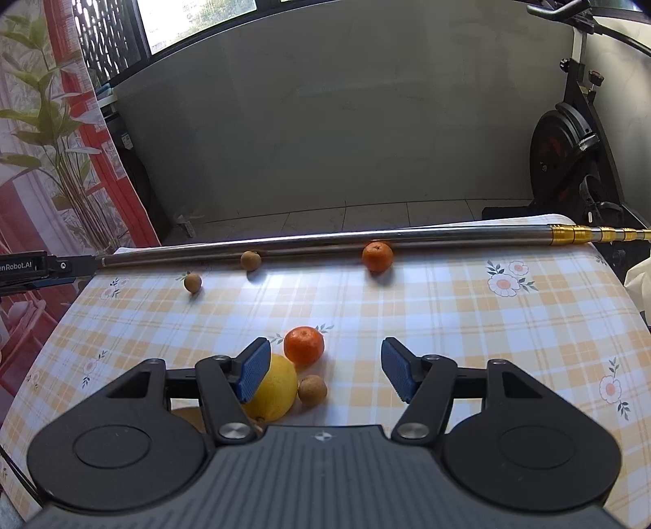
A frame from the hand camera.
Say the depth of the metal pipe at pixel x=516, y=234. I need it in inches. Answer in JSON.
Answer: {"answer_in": 13.3}
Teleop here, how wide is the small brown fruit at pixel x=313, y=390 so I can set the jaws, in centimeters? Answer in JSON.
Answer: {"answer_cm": 2.5}
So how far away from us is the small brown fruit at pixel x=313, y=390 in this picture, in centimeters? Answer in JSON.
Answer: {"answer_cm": 23.8}
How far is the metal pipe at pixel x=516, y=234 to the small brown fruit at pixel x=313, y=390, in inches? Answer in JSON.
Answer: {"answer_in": 12.4}
